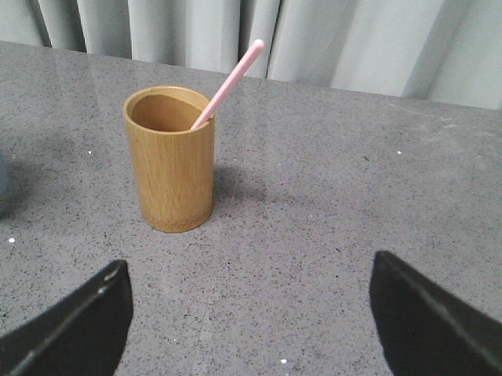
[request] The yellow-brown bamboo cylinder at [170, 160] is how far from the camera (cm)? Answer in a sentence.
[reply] The yellow-brown bamboo cylinder at [170, 160] has a depth from the camera of 33.6 centimeters.
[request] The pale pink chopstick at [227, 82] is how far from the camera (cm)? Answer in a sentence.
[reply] The pale pink chopstick at [227, 82] has a depth from the camera of 30.4 centimeters.
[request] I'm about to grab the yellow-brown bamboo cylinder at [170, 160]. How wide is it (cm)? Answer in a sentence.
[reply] To fit around the yellow-brown bamboo cylinder at [170, 160], the fingers should spread 7.5 centimeters.
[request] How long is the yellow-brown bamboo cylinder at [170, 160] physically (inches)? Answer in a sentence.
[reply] Physically, the yellow-brown bamboo cylinder at [170, 160] is about 5.8 inches in length.
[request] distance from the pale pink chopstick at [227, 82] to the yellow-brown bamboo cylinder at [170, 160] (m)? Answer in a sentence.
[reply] distance from the pale pink chopstick at [227, 82] to the yellow-brown bamboo cylinder at [170, 160] is roughly 0.085 meters
